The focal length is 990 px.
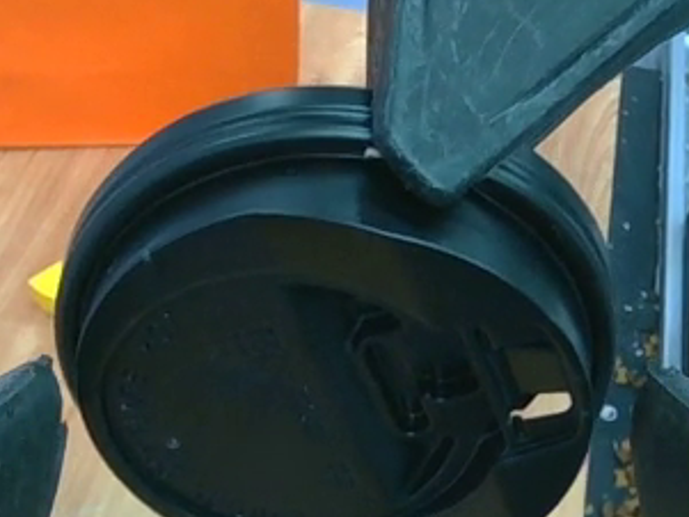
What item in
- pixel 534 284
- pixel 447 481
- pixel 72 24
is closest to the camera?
pixel 534 284

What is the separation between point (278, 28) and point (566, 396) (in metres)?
0.459

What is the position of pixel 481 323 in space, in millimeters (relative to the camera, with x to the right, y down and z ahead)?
(18, 9, 133)

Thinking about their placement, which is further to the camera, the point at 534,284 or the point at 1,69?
the point at 1,69

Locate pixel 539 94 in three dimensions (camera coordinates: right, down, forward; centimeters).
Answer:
(2.5, -2.1, 12.7)

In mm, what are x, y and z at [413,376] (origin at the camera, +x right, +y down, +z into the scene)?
(10, 17, 143)

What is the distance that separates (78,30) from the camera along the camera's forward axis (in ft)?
1.841

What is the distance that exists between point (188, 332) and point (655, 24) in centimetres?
7.7

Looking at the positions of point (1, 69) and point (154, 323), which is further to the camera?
point (1, 69)

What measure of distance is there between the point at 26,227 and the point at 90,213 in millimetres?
457

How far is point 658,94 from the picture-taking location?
708 mm

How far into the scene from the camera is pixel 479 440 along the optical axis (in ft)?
0.488

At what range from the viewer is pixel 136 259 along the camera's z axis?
0.440ft

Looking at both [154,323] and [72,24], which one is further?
[72,24]

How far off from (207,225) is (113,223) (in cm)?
1.8

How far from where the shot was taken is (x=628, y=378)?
1.778 feet

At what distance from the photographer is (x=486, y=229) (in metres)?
0.130

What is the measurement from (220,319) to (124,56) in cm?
46.8

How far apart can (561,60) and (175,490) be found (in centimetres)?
9.1

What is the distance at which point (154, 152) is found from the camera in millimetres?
137

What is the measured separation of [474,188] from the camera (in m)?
0.133

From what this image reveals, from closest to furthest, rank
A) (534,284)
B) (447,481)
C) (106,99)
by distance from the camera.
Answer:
(534,284) → (447,481) → (106,99)

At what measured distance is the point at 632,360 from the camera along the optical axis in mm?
551
